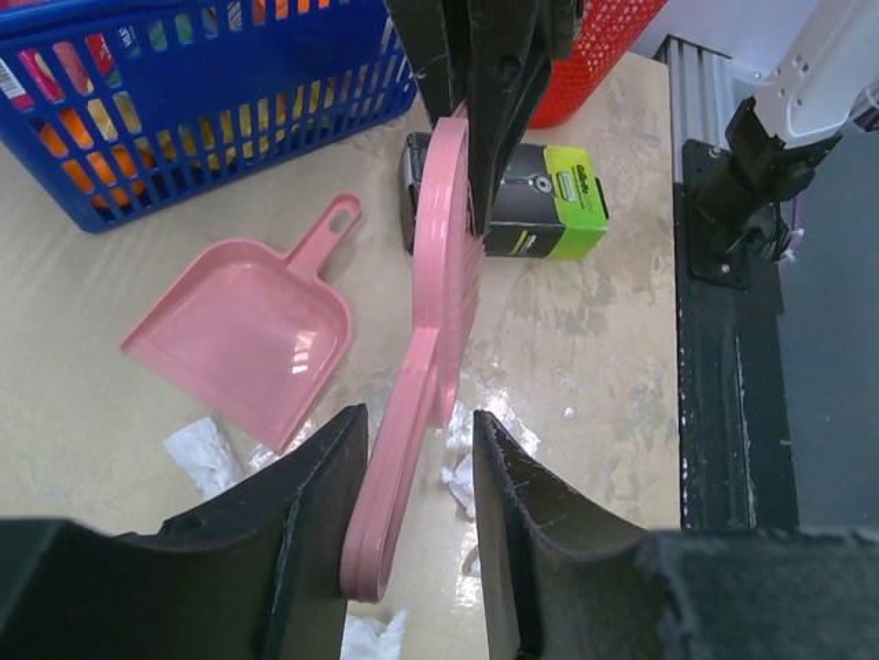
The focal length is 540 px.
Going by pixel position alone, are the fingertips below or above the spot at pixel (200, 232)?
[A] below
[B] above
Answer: A
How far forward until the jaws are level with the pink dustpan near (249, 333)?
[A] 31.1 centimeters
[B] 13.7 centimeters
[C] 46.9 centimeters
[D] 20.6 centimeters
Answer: D
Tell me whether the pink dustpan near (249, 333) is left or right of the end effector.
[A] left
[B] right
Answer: A
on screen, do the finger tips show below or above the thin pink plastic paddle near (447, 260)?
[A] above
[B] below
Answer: B
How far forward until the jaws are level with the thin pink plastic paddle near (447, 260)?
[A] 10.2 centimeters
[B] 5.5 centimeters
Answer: B
